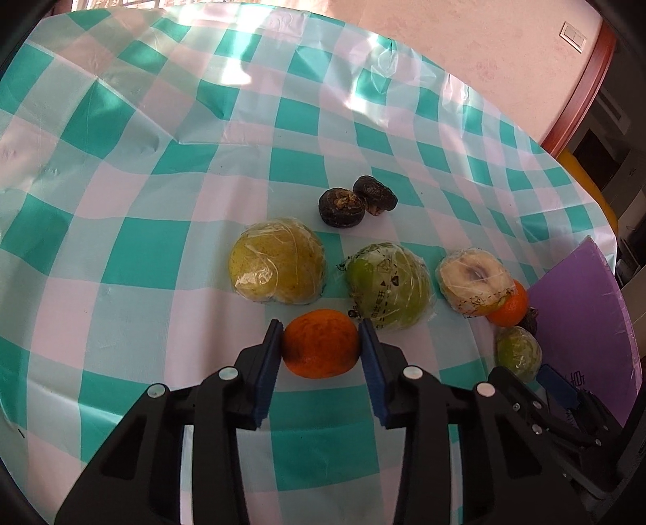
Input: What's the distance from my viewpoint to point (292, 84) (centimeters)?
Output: The depth is 28.4 cm.
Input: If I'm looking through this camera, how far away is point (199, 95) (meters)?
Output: 0.215 m from the camera.
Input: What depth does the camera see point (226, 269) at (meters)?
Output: That's 0.147 m.
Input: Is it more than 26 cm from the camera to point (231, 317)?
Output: nope
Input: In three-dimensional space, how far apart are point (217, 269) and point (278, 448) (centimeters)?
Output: About 10.8 cm, straight-line.
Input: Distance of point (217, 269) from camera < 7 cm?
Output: nope
